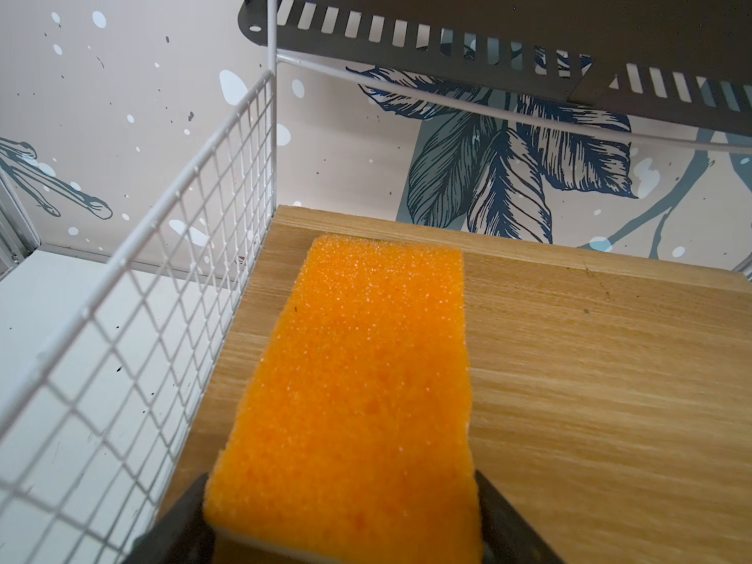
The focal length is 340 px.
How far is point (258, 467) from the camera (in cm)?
8.5
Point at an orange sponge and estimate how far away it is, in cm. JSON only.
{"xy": [344, 484], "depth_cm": 8.3}
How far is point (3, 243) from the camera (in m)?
0.497
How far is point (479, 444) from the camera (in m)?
0.123
